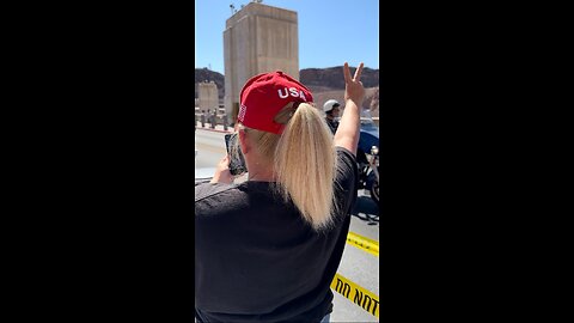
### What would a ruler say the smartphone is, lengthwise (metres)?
0.14 m

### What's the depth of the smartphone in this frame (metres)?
1.73 m

